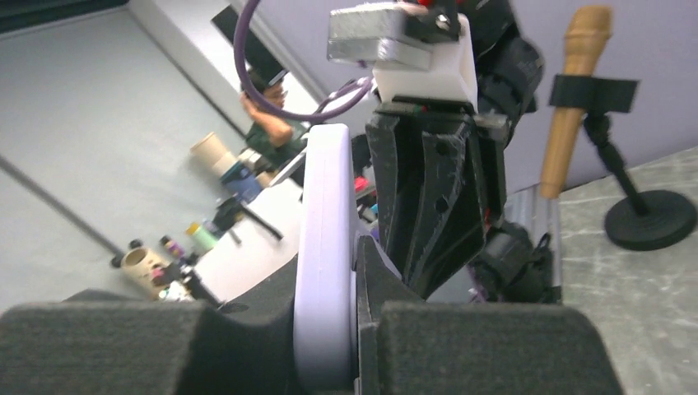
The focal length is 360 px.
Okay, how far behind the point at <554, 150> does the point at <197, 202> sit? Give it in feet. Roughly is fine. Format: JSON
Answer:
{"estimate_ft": 8}
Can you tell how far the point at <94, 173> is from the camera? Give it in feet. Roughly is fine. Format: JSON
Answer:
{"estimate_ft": 8}
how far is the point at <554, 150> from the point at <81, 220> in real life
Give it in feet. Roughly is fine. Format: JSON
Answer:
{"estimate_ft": 9}
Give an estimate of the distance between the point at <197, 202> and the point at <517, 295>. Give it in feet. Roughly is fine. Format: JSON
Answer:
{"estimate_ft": 9}
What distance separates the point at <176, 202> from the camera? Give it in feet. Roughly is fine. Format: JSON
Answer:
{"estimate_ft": 9}
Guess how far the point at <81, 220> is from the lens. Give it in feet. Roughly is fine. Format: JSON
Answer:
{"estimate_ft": 7}
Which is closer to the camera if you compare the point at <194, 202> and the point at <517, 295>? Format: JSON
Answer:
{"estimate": "point at <517, 295>"}
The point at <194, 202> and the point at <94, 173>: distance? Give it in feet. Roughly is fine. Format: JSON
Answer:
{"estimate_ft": 2}
